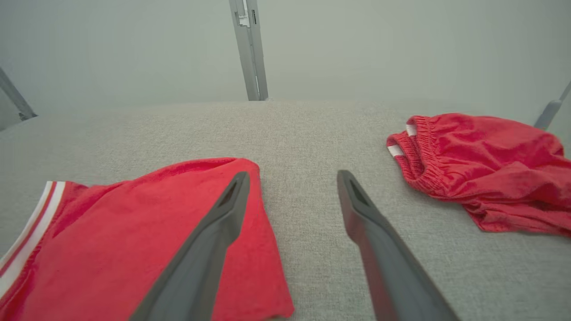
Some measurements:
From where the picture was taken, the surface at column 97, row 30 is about 603 mm away.
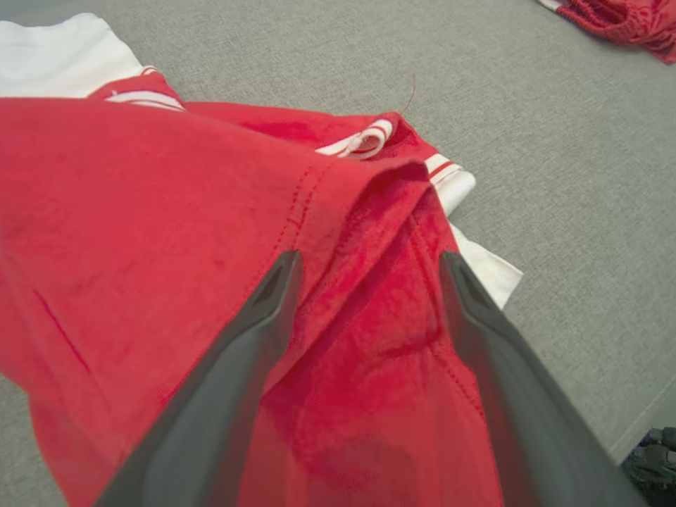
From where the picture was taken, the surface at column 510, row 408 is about 64 mm away.
